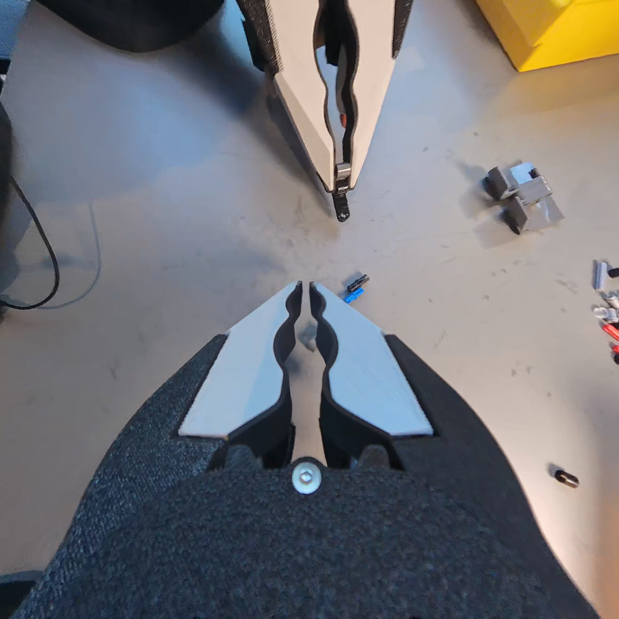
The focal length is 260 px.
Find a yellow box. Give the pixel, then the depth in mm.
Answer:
[562, 30], 207 mm

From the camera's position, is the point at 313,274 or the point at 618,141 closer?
the point at 313,274

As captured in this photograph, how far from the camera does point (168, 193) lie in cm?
18.1

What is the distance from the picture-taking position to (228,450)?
61 mm

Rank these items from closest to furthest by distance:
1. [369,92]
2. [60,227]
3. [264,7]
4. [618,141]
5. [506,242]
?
[264,7], [369,92], [60,227], [506,242], [618,141]

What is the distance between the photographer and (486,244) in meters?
0.198

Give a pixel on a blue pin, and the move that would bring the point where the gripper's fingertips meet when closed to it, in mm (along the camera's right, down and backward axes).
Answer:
[353, 296], offset (29, 6, -21)

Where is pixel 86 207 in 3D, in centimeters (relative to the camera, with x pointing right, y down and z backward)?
(-14.9, -6.8, -17.3)

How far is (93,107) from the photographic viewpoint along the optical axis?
190mm

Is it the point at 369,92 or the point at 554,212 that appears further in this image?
the point at 554,212

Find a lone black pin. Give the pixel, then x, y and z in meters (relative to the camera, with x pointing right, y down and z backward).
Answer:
[564, 479], at (0.156, 0.104, -0.159)

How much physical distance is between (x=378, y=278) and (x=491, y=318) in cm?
8.6

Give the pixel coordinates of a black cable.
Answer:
(55, 263)

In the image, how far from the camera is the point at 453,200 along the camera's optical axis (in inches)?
8.03

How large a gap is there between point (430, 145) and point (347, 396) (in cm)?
23.1

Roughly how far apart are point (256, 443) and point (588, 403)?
0.233 metres

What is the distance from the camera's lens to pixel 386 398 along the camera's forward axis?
7.2 cm

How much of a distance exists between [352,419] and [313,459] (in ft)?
0.328

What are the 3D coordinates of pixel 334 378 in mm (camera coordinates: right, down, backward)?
(7, 21, -78)

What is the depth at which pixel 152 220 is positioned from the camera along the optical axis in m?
0.176

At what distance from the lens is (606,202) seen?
8.59 inches

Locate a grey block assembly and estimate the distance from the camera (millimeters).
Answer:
(522, 201), 198 millimeters
